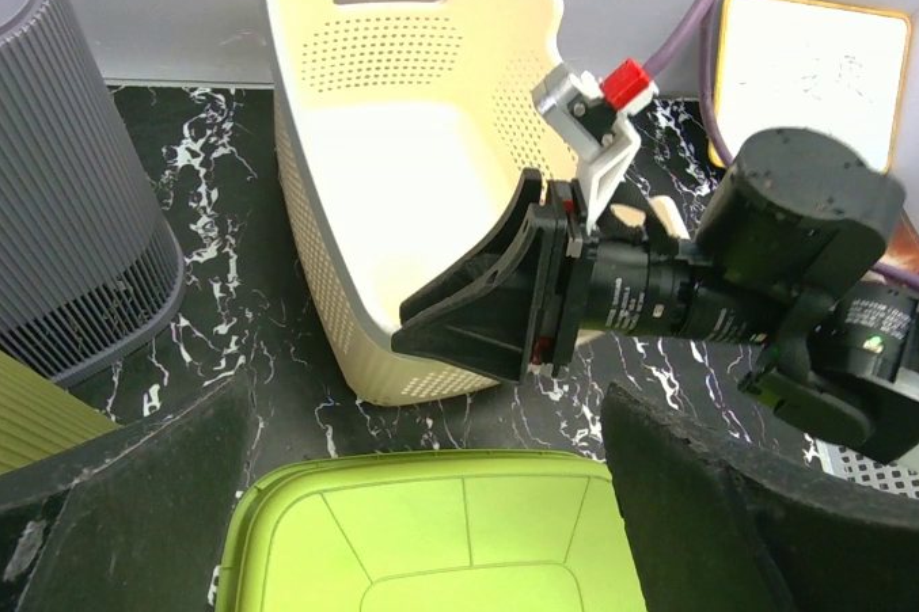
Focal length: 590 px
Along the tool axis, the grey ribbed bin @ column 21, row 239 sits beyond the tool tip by 163 mm.
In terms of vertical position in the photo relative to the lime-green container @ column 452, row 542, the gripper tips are further up.
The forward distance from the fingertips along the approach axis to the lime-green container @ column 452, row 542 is 64 mm.
